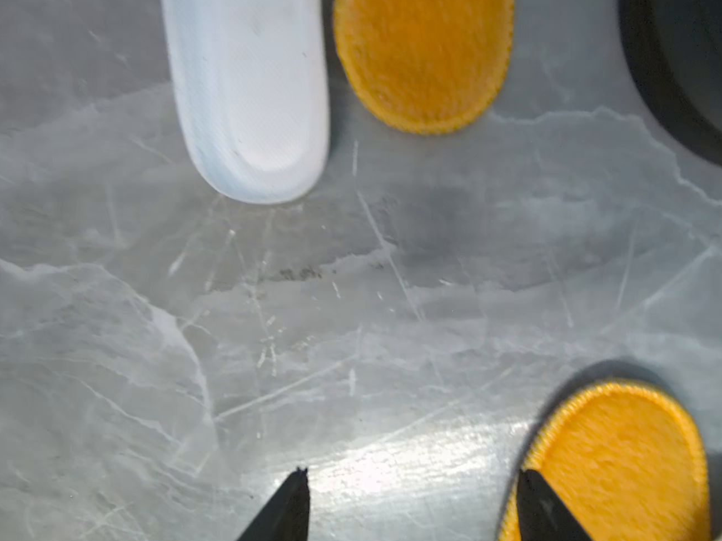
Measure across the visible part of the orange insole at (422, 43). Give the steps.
Real size ≈ 6.0 cm
Edge pixels: (335, 43), (511, 43)
Apparent size = 511 - 335 = 176 px
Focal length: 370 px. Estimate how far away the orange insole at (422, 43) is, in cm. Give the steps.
Depth = focal length * real size / apparent size = 370 * 6.0 / 176 = 12.6 cm
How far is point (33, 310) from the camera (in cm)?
16.9
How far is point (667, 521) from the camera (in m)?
0.147
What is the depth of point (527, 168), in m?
0.138
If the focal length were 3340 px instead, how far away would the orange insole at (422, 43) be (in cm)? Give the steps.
Depth = focal length * real size / apparent size = 3340 * 6.0 / 176 = 113.9 cm
